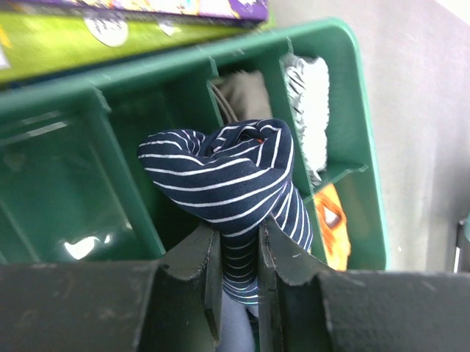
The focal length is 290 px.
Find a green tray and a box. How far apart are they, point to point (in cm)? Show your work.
Green tray: at (78, 197), depth ~ 18.4 cm
Box: at (225, 12), depth ~ 17.7 cm
Offset in the image plane ~ 15.0 cm
Depth offset = 18.4 - 17.7 = 0.7 cm
Distance = sqrt(offset in the image plane**2 + depth offset**2) = sqrt(15.0**2 + 0.7**2) = 15.0 cm
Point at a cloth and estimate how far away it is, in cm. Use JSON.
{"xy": [229, 176], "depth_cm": 10.3}
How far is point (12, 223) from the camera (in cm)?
16.5
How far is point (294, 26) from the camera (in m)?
0.17
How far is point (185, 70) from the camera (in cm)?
15.0
